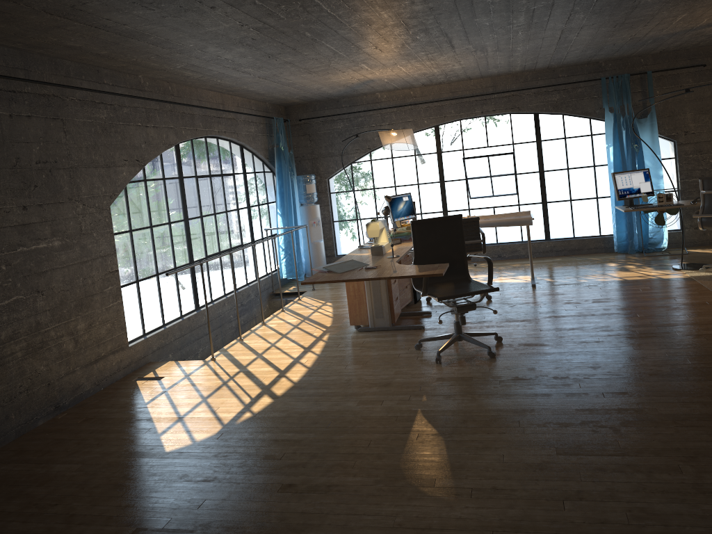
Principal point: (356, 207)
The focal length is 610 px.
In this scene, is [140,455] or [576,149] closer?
[140,455]

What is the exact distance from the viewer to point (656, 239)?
25.8ft

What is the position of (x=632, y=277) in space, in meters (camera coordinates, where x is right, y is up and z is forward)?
(2.93, -0.75, 6.51)

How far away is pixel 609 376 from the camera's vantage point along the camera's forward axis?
12.5 feet

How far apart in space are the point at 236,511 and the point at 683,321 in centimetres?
373

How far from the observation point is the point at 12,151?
4.06 metres

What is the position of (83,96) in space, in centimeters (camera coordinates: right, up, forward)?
(-213, 87, 479)

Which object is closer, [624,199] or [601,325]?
[601,325]

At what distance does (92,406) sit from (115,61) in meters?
2.62

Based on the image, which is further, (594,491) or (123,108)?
(123,108)

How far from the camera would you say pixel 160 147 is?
19.0 ft

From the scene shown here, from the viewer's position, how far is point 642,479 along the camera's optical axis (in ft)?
8.60

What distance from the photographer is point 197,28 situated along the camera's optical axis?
415 cm

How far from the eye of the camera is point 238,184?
34.6 meters

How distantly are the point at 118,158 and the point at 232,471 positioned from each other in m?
3.01

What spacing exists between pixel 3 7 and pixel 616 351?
14.3 ft

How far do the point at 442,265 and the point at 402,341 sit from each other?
45.0 inches

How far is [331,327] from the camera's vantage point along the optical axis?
5.80 metres

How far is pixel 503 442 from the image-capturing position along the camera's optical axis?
3.10 metres

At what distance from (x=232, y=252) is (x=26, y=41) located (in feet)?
8.06

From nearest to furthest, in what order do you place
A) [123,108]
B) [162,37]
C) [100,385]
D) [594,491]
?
[594,491]
[162,37]
[100,385]
[123,108]

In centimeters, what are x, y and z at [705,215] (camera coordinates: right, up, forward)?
(345, -8, 606)

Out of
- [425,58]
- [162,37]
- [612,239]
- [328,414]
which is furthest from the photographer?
[612,239]
